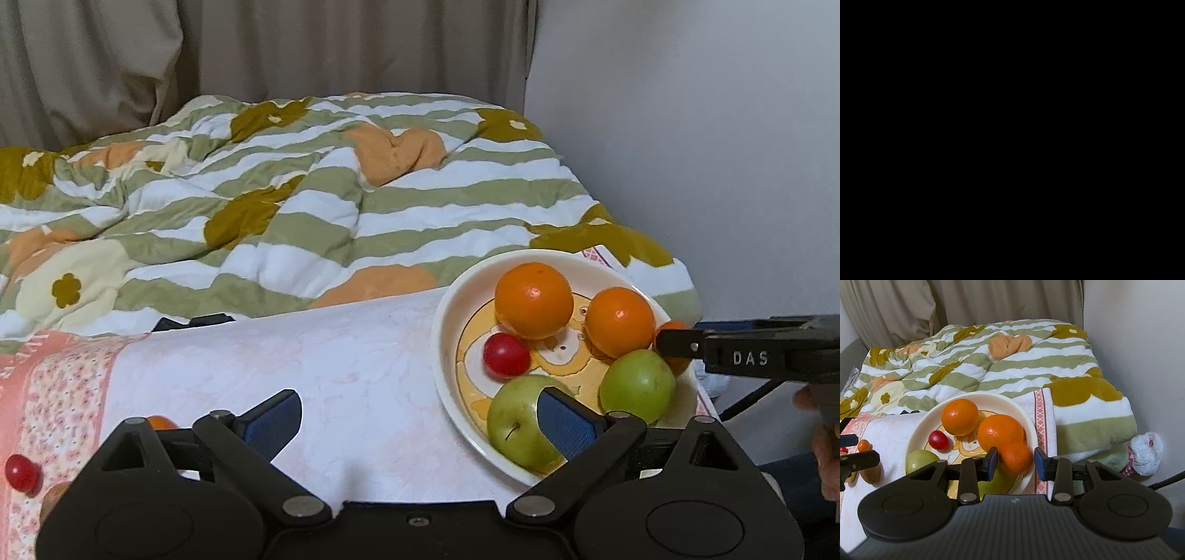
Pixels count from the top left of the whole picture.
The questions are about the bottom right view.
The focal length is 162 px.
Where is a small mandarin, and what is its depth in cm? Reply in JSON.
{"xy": [1016, 456], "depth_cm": 16.0}
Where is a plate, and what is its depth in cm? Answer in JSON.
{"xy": [1025, 418], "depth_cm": 21.2}
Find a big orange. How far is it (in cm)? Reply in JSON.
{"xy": [1000, 431], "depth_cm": 19.1}
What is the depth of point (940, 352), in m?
0.913
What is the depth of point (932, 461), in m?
0.175
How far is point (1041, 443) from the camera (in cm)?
22.0
